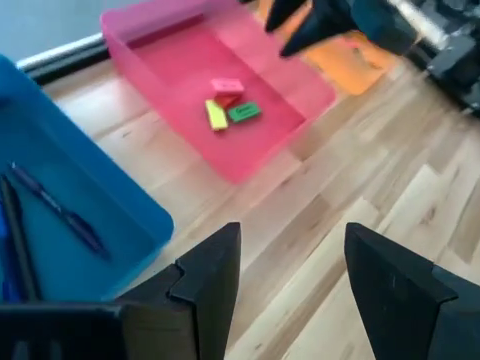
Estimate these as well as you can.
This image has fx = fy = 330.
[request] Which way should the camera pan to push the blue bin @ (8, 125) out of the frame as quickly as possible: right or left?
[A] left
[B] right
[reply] [B]
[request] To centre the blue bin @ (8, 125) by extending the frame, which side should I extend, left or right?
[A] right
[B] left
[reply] [B]
